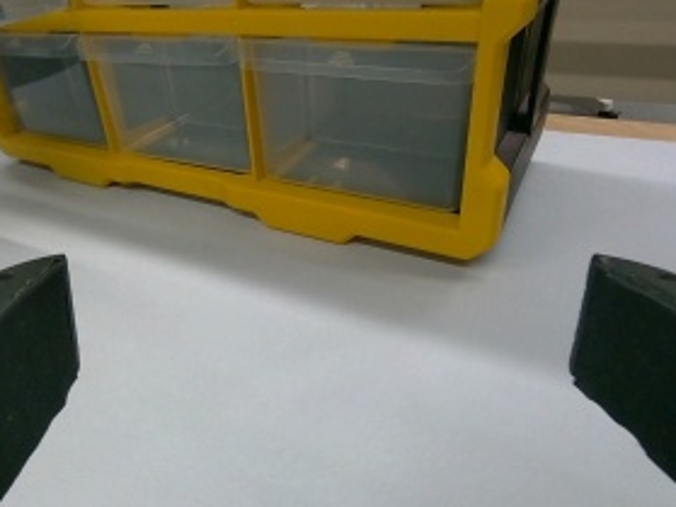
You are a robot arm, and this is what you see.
Input: Estimate the distance from the camera to the point at column 291, row 323.
Options: 23.8 cm | 5.3 cm | 11.2 cm
Output: 23.8 cm
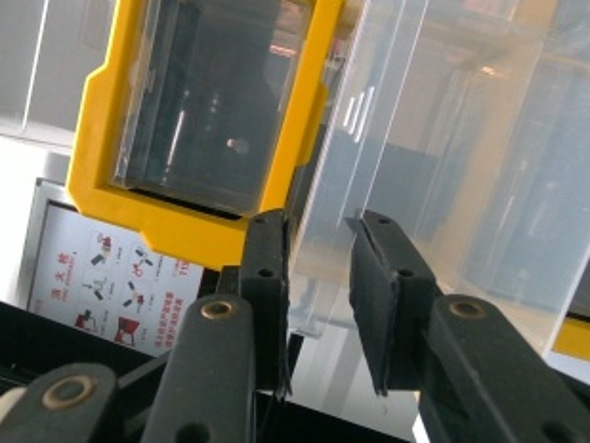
Input: Estimate the distance from the camera to the point at column 289, row 18.
Options: 20.5 cm | 11.2 cm
Output: 20.5 cm
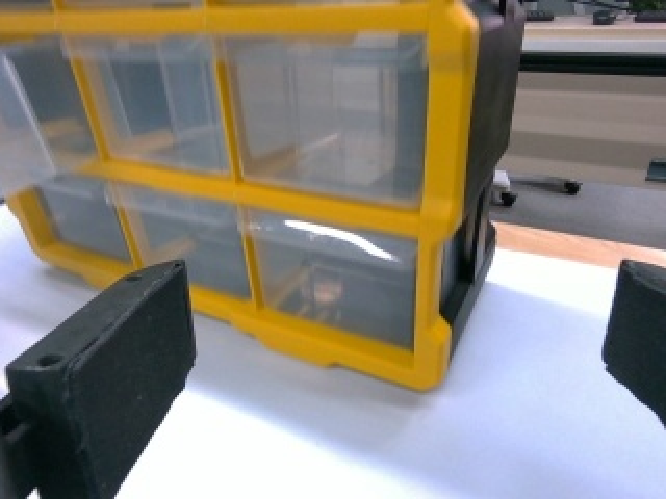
Input: Estimate the distance from the camera to the point at column 205, row 348.
Options: 50.4 cm | 32.7 cm | 77.8 cm
Output: 32.7 cm
